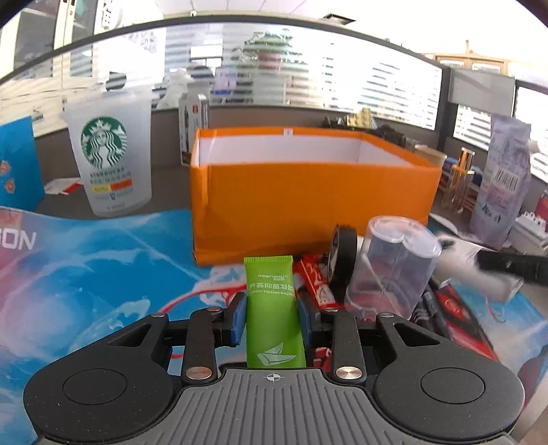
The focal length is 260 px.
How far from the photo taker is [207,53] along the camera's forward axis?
0.436 meters

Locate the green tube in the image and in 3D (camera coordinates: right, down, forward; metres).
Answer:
(272, 308), at (-0.001, 0.040, 0.137)

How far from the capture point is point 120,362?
57 mm

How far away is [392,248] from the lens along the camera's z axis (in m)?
0.167

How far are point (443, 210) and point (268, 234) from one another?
1.235ft

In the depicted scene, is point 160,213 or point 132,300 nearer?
point 132,300

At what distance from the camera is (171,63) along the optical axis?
0.430 meters

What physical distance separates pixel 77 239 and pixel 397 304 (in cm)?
37.5

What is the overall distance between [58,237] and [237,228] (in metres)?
0.271

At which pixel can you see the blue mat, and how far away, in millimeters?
[86, 267], 230 millimeters

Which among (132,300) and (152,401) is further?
(132,300)

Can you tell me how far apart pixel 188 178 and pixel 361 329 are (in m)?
0.450

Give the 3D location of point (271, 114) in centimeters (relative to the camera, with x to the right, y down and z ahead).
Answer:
(-0.9, -27.7, 53.5)

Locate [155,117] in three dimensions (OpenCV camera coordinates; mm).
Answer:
(-266, -267, 482)

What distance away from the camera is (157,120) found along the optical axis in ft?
1.595

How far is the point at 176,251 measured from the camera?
269 mm

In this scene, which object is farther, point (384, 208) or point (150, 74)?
point (150, 74)

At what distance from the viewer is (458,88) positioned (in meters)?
0.511

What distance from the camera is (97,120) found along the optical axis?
24.5cm
